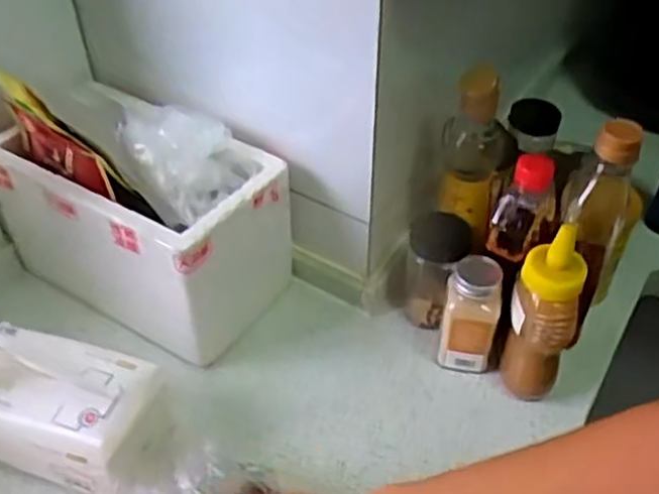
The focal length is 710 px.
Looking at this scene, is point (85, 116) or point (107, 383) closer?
point (107, 383)

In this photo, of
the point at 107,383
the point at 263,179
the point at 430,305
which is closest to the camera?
the point at 107,383

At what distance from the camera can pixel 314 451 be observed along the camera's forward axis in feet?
2.045

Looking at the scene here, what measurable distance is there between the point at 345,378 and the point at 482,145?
0.833ft

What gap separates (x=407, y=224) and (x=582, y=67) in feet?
1.464

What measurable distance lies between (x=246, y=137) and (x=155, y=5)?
15.8 cm

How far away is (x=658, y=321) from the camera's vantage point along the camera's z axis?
0.814m

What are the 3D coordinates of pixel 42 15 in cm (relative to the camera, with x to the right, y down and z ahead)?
(-28.8, -23.3, 72.8)

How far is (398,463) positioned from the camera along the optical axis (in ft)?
2.018

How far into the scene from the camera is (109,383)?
0.566 metres

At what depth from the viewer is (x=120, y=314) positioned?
28.26 inches

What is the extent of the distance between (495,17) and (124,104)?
508 mm

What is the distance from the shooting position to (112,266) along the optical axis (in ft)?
2.139

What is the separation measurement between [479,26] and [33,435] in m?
0.734

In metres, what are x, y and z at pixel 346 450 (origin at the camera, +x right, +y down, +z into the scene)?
(0.015, 0.179, 0.622)

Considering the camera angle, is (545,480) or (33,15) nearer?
(545,480)

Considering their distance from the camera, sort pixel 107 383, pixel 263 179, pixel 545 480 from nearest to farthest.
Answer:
pixel 545 480
pixel 107 383
pixel 263 179

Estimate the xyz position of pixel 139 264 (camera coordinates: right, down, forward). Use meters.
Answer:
(-0.164, 0.015, 0.624)

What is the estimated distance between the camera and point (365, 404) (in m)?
0.653

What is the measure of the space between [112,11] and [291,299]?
1.115 feet

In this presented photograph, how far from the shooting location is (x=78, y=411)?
55.0 centimetres

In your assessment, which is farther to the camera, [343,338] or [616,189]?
[343,338]

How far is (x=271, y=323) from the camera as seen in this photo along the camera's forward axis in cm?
71.7
